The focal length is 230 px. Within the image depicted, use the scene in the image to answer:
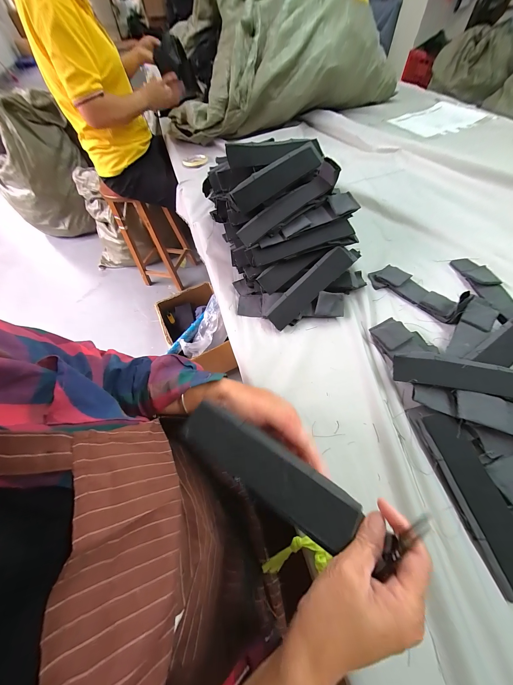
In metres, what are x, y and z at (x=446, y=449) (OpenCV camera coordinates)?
(0.247, 0.139, 0.294)

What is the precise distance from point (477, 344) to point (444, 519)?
25.7 cm

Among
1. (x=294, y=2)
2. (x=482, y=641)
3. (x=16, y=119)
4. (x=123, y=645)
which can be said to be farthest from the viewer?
(x=16, y=119)

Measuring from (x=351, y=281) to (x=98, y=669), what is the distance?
49.2 cm

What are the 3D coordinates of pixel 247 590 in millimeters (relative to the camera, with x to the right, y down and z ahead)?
(-11, 320, 294)

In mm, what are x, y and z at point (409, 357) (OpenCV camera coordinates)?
(230, 22, 340)

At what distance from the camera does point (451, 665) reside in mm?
221

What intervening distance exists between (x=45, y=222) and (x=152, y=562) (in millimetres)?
2486

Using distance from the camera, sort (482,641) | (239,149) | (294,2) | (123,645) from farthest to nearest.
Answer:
(294,2), (239,149), (482,641), (123,645)

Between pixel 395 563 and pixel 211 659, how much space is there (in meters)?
0.252

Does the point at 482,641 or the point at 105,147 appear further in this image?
the point at 105,147

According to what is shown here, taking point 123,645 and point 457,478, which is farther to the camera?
point 457,478

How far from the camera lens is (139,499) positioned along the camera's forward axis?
180 millimetres

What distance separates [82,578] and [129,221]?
66.22 inches

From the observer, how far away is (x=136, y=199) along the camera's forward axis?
107.3cm

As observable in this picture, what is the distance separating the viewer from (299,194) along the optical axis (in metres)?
0.425

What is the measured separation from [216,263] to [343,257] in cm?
28.6

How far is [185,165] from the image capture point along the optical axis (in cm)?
82.9

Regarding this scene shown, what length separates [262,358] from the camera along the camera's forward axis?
40.9cm

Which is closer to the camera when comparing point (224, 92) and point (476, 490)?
point (476, 490)

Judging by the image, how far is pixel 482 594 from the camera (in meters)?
0.240

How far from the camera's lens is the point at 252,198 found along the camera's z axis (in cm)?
39.6

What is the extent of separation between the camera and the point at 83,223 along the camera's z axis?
6.094 feet
